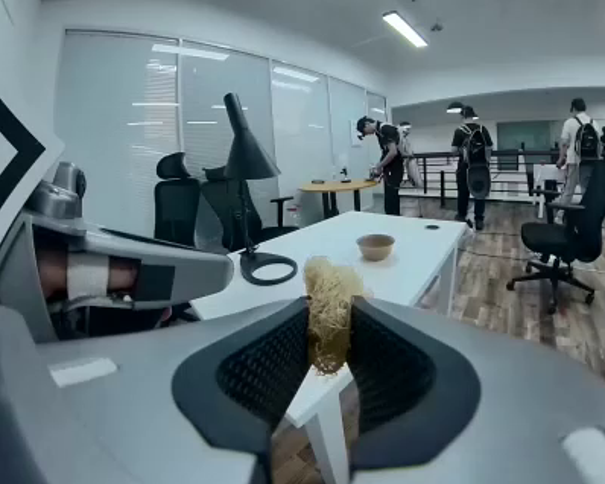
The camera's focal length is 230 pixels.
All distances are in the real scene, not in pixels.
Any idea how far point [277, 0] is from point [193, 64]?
154 cm.
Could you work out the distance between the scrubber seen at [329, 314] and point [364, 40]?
459 cm.
